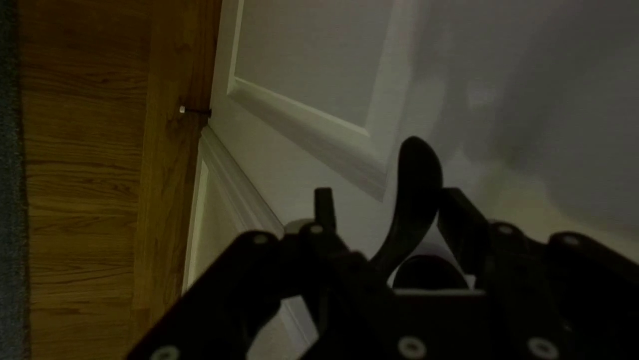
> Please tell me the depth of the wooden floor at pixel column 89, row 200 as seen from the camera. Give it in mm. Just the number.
993
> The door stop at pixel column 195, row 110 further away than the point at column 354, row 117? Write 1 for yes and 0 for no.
1
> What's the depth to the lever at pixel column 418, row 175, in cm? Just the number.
16.2
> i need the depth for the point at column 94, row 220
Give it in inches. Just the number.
40.0
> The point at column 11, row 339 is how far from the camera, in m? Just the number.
1.013
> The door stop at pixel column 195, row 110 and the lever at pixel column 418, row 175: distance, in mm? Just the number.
969
